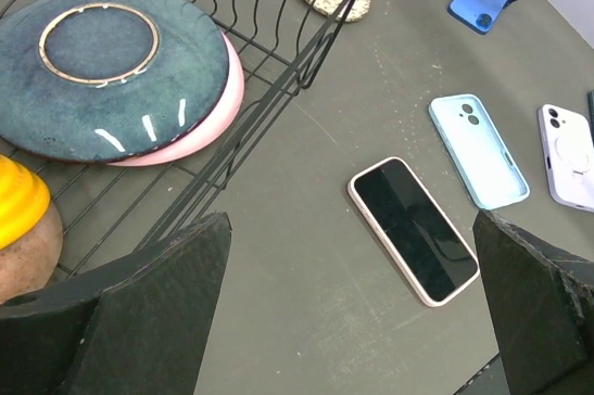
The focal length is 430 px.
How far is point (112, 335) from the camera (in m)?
0.08
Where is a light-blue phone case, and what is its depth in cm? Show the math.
Pixel: (490, 173)
Endpoints: (452, 96), (506, 205)
Span in pixels = √((506 - 452)² + (205 - 96)²) = 122 px
Real span ≈ 15.4 cm
Distance from the camera = focal length · real span / span in pixels = 430 · 15.4 / 122 = 54.3 cm
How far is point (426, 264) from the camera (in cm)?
41.3
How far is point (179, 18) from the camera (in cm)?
40.1
